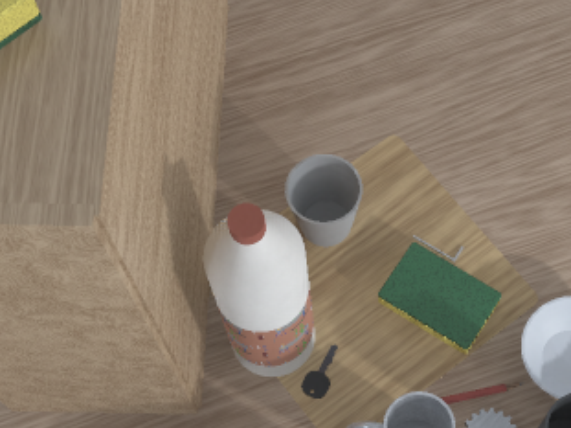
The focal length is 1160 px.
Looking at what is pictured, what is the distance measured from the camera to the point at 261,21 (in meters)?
1.372

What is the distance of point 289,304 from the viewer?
1.019 m

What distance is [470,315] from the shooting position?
3.902 ft

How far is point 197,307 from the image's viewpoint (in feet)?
3.802

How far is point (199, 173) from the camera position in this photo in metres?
1.163

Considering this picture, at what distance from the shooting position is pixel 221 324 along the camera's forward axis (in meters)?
1.228

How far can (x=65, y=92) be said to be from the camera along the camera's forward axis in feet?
2.540
